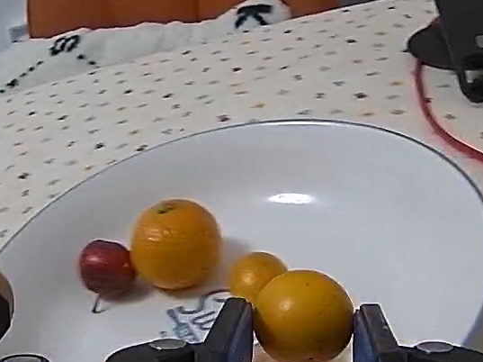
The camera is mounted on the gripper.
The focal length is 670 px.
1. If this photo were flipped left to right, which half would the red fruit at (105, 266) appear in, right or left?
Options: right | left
right
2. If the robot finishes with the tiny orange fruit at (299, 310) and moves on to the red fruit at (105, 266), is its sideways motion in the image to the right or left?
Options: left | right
left
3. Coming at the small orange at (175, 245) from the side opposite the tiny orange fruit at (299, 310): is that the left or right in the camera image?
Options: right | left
left
